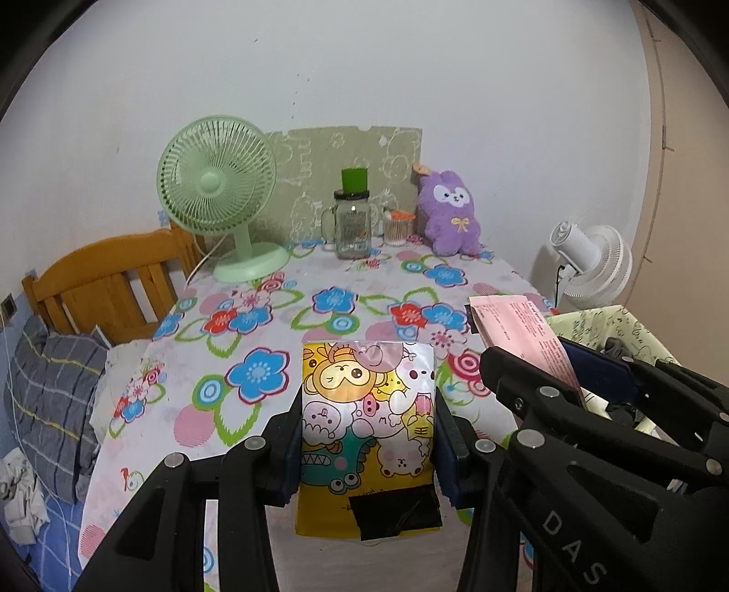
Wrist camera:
**quick q: the surface at (495, 373) farther from cam than the surface at (324, 171)?**
no

**The surface at (352, 321): more than 10 inches from the lens or not?**
yes

**Is the surface at (314, 300) further back in the scene than the surface at (248, 251)?**
no

**Along the viewing direction, how far away is the surface at (483, 415)?**
approximately 11 inches

**What is the distance between the surface at (248, 251) and the surface at (314, 300), measured point to point?**
approximately 9 inches

**Along the viewing direction, how far away is the surface at (161, 305)?**
approximately 26 inches

**Determine the distance from the surface at (483, 415) to the surface at (495, 373).**
approximately 8 inches

